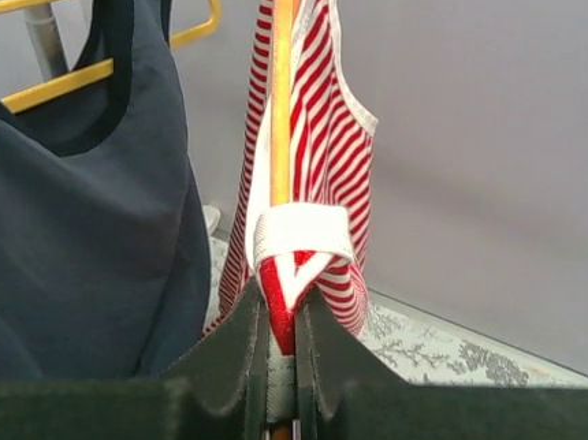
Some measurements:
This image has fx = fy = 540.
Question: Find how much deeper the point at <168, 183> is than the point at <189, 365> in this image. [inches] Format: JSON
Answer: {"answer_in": 14.9}

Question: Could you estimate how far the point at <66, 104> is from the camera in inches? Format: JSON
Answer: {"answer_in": 16.3}

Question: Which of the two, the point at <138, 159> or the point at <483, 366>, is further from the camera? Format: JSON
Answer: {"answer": "point at <483, 366>"}

